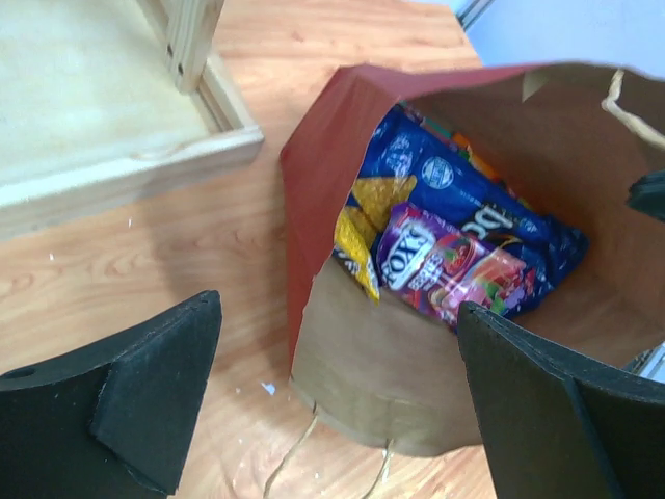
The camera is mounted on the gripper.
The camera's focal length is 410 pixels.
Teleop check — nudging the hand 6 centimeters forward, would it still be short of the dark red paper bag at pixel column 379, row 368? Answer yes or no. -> yes
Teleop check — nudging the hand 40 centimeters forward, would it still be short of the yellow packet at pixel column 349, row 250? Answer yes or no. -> no
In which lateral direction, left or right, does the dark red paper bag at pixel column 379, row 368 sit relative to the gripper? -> right
